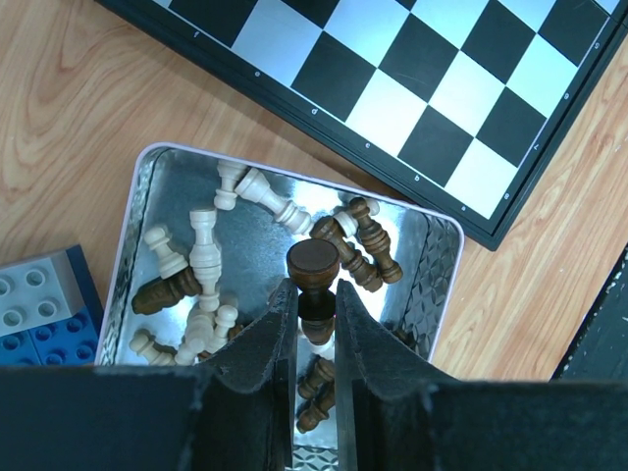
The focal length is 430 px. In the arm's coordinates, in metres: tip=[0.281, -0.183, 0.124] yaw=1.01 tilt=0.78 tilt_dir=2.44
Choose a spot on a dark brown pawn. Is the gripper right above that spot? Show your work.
Dark brown pawn: at (374, 237)
Where the gripper would land: (293, 246)
Gap right in the picture ≈ 0.046 m
Gap up in the picture ≈ 0.008 m
Picture right, in the arm's axes = (cos(yaw), sin(yaw)) = (cos(1.01), sin(1.01)) = (0.532, 0.847)
Picture up, in the arm's axes = (-sin(yaw), cos(yaw)) = (-0.847, 0.532)
Move = gap right * picture right + gap up * picture up = 0.046 * (0.532, 0.847) + 0.008 * (-0.847, 0.532) = (0.018, 0.043) m
Goal = tip + move = (0.281, -0.183) + (0.018, 0.043) = (0.299, -0.140) m
Length of the move = sqrt(0.018^2 + 0.043^2) = 0.047 m
Lined up (within 0.02 m)? 0.047 >= 0.02, so no
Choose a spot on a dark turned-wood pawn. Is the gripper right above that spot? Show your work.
Dark turned-wood pawn: at (313, 262)
Where the gripper would land: (293, 246)
Gap right in the picture ≈ -0.004 m
Gap up in the picture ≈ 0.013 m, ignoring height (the point only appears below the landing spot because of the viewpoint)
Picture right, in the arm's axes = (cos(yaw), sin(yaw)) = (cos(1.01), sin(1.01)) = (0.532, 0.847)
Picture up, in the arm's axes = (-sin(yaw), cos(yaw)) = (-0.847, 0.532)
Move = gap right * picture right + gap up * picture up = -0.004 * (0.532, 0.847) + 0.013 * (-0.847, 0.532) = (-0.013, 0.004) m
Goal = tip + move = (0.281, -0.183) + (-0.013, 0.004) = (0.268, -0.179) m
Length of the move = sqrt((-0.013)^2 + 0.004^2) = 0.014 m
Lined up (within 0.02 m)? 0.014 < 0.02, so yes
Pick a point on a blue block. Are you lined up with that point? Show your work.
Blue block: at (7, 350)
Where the gripper would land: (293, 246)
Gap right in the picture ≈ -0.151 m
Gap up in the picture ≈ -0.050 m
Picture right, in the arm's axes = (cos(yaw), sin(yaw)) = (cos(1.01), sin(1.01)) = (0.532, 0.847)
Picture up, in the arm's axes = (-sin(yaw), cos(yaw)) = (-0.847, 0.532)
Move = gap right * picture right + gap up * picture up = -0.151 * (0.532, 0.847) + (-0.050) * (-0.847, 0.532) = (-0.038, -0.154) m
Goal = tip + move = (0.281, -0.183) + (-0.038, -0.154) = (0.243, -0.337) m
Length of the move = sqrt((-0.038)^2 + (-0.154)^2) = 0.159 m
Lined up (within 0.02 m)? 0.159 >= 0.02, so no
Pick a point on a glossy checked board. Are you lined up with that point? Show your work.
Glossy checked board: at (438, 87)
Where the gripper would land: (293, 246)
Gap right in the picture ≈ 0.082 m
Gap up in the picture ≈ 0.094 m
Picture right, in the arm's axes = (cos(yaw), sin(yaw)) = (cos(1.01), sin(1.01)) = (0.532, 0.847)
Picture up, in the arm's axes = (-sin(yaw), cos(yaw)) = (-0.847, 0.532)
Move = gap right * picture right + gap up * picture up = 0.082 * (0.532, 0.847) + 0.094 * (-0.847, 0.532) = (-0.036, 0.119) m
Goal = tip + move = (0.281, -0.183) + (-0.036, 0.119) = (0.245, -0.064) m
Length of the move = sqrt((-0.036)^2 + 0.119^2) = 0.124 m
Lined up (within 0.02 m)? 0.124 >= 0.02, so no
